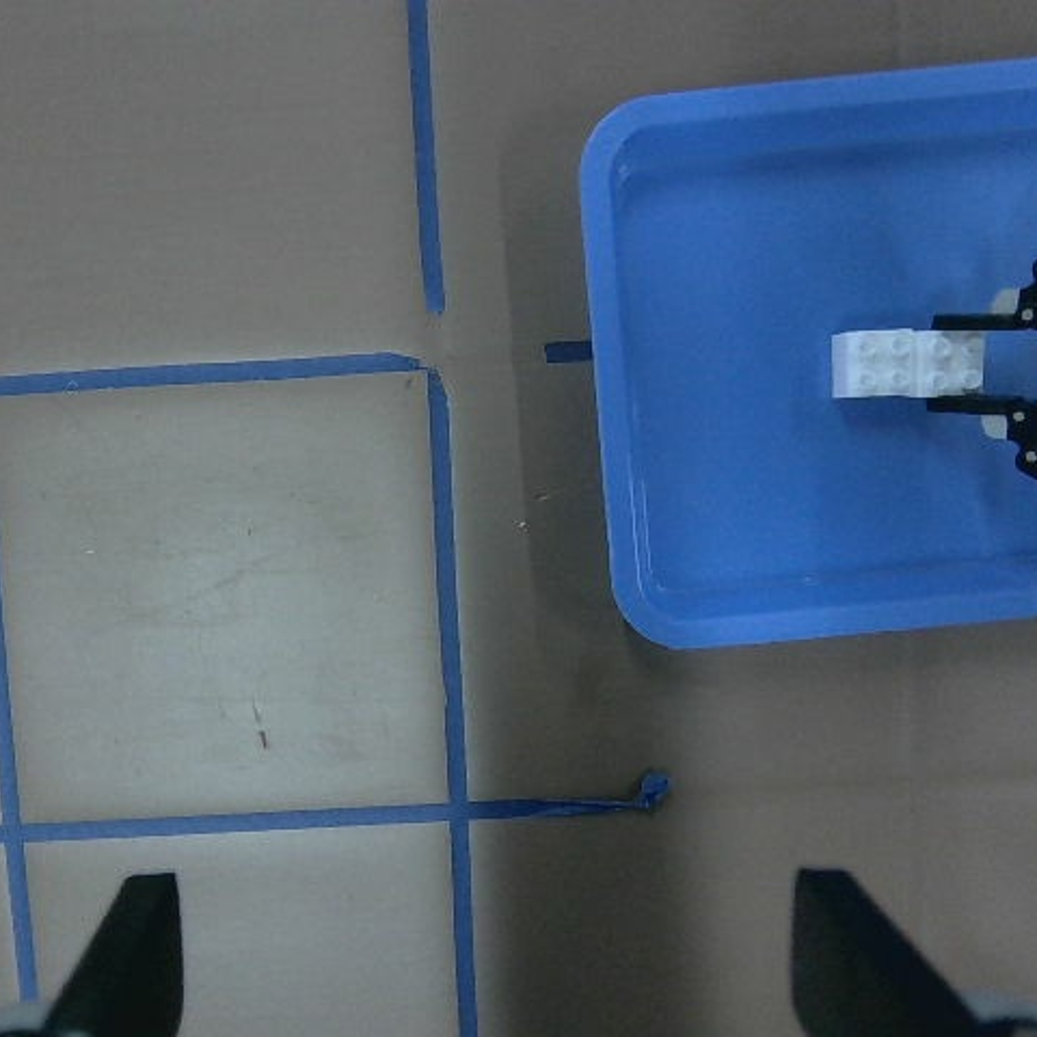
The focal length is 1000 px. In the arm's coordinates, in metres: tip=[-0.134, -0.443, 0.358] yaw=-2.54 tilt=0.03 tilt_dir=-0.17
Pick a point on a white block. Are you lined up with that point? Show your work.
White block: pixel (899, 361)
Where the gripper would land: (451, 569)
Error right in the picture ≈ 0.221 m
Error up in the picture ≈ 0.104 m
Picture right, in the arm's axes = (cos(yaw), sin(yaw)) = (cos(-2.54), sin(-2.54)) = (-0.824, -0.566)
Picture up, in the arm's axes = (-sin(yaw), cos(yaw)) = (0.566, -0.824)
Move = error right × picture right + error up × picture up = 0.221 × (-0.824, -0.566) + 0.104 × (0.566, -0.824) = (-0.123, -0.211) m
New position = tip + move = (-0.134, -0.443) + (-0.123, -0.211) = (-0.257, -0.654) m
Distance to move = √((-0.123)² + (-0.211)²) = 0.244 m
Lined up (within 0.02 m)? 0.244 ≥ 0.02, so no
